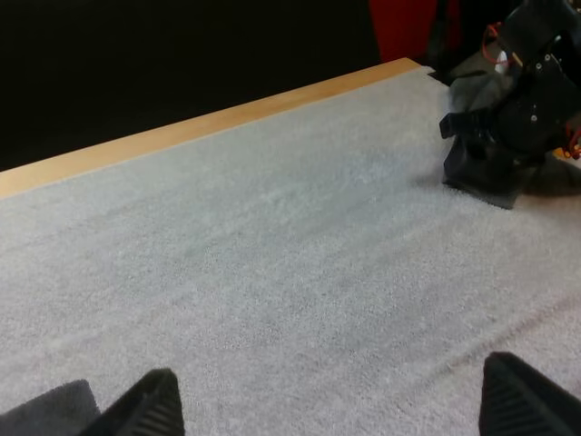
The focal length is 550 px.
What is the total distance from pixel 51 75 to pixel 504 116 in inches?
18.18

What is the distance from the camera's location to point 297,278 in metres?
0.449

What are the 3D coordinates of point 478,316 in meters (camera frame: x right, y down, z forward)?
(0.144, 0.073, 0.454)

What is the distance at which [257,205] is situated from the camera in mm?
502

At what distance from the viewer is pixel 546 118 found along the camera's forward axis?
0.498 metres

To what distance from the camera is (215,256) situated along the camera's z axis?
0.453 meters

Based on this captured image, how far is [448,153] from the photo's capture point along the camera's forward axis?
0.625 m

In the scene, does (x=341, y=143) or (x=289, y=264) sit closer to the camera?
(x=289, y=264)

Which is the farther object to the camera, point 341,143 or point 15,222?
point 341,143

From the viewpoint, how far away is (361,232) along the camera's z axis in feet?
1.690

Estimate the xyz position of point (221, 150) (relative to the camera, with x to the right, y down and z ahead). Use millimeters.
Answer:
(-82, -77, 554)

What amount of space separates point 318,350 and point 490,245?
227 mm

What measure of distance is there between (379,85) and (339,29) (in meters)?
0.108

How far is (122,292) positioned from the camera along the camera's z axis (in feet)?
1.371

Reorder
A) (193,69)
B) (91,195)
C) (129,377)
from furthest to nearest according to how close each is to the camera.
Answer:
(193,69), (91,195), (129,377)

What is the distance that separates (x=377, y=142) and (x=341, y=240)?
18.8 centimetres

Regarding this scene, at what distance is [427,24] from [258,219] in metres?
0.522

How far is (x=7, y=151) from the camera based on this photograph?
1.924ft

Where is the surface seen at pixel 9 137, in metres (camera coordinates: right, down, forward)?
(-0.307, -0.094, 0.584)

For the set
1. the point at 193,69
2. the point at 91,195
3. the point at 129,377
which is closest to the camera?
the point at 129,377

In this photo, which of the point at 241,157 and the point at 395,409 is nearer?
the point at 395,409

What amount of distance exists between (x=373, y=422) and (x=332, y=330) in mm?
76

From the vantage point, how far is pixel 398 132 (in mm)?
662
